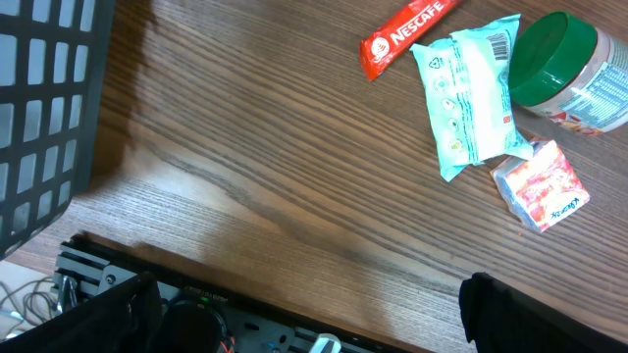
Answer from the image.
> For the next grasp on the red Nescafe stick sachet at <393, 38>, shift left or shift right?
right
> how far from the green-lidded jar at <567, 78> are the gripper tips right now
Answer in cm.
24.1 cm
> What lateral and vertical jog brings the TCP onto the line toward the barcode at <497, 39>? Answer in cm.
right 14.2 cm, up 6.0 cm
> The red Nescafe stick sachet at <393, 38> - up or down from the tool axis in the wrist image?
up
> Would the hand remain short of the barcode at <497, 39> following a 35 cm forward move along its axis?
no
